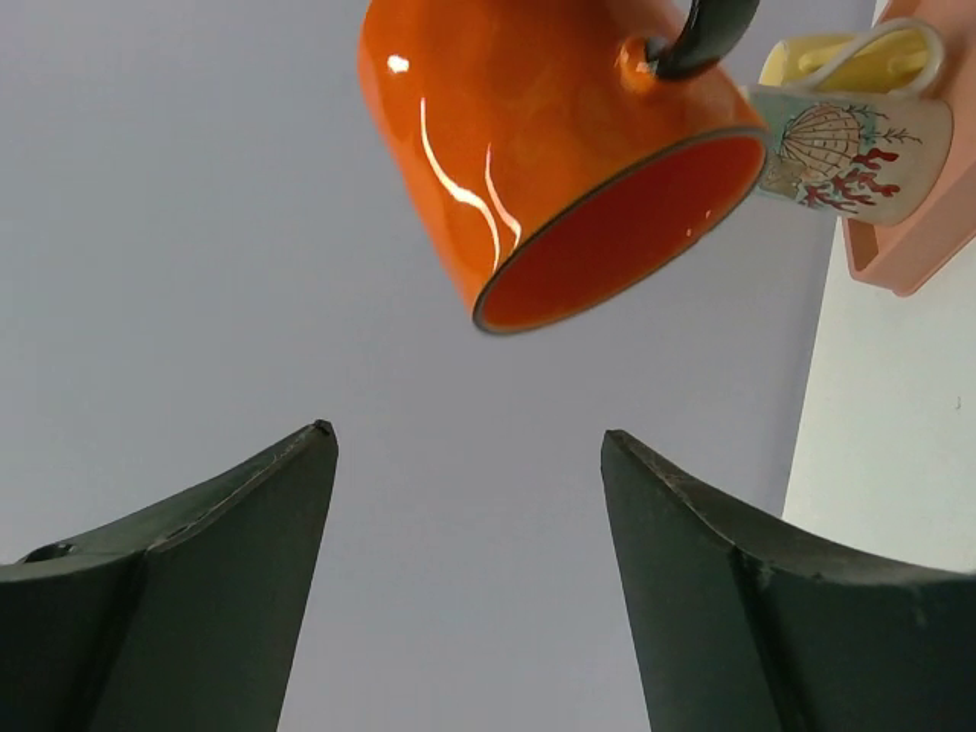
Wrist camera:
Operator: To get the pink tray located at <895, 258> over to the black handle located at <699, 41>, would it have to move closer to the camera or farther from the camera?
Robot: closer
Operator: To get the pink tray located at <895, 258> over to the black handle located at <699, 41>, would it have to go right or left in the image?
Robot: left
